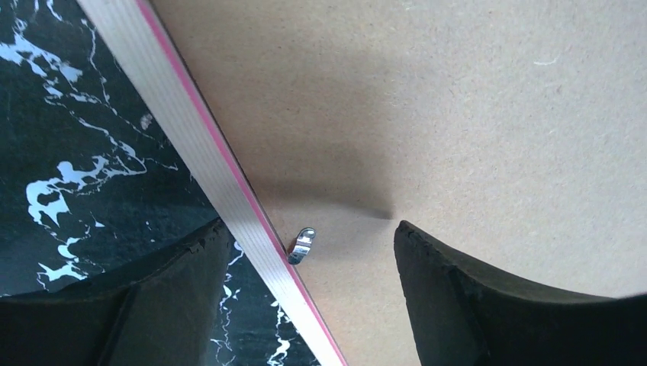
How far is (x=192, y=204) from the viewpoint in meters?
0.16

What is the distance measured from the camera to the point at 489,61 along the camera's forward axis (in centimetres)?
11.8

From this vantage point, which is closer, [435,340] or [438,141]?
[435,340]

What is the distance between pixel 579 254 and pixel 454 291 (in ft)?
0.51

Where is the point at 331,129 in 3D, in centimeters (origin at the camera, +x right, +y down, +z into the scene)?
(0.5, -2.3, 13.0)

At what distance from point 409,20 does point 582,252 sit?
176mm

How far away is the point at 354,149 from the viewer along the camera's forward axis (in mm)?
136

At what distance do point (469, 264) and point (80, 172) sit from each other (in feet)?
0.50

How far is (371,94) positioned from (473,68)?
0.04m

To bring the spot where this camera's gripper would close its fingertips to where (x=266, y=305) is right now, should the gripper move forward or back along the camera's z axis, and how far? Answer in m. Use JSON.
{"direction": "forward", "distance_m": 0.065}

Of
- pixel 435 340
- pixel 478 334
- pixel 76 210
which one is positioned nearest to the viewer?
pixel 478 334

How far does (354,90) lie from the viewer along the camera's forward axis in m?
0.12

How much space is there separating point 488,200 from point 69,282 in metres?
0.23

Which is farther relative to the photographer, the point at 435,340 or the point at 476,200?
the point at 476,200

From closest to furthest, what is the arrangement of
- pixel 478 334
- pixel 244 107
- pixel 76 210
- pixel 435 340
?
pixel 478 334, pixel 435 340, pixel 244 107, pixel 76 210

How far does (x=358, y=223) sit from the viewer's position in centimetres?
16.2

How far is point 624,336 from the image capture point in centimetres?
4.3

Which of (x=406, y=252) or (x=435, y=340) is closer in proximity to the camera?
(x=435, y=340)

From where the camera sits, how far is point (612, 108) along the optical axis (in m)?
0.13

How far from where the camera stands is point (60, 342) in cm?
5.4

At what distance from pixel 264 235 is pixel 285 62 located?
80mm

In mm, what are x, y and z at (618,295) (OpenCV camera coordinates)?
(204, 74, 221)

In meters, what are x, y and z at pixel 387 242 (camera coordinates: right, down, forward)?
(0.036, 0.029, 0.172)

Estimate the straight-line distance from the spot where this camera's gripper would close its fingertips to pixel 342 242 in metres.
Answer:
0.03

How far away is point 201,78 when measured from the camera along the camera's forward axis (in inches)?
4.51

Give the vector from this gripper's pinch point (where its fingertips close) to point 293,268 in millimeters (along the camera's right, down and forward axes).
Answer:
(-11, 27, 30)

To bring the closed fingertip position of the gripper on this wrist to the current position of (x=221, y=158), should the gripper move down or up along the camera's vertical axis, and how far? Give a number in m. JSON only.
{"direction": "up", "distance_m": 0.029}
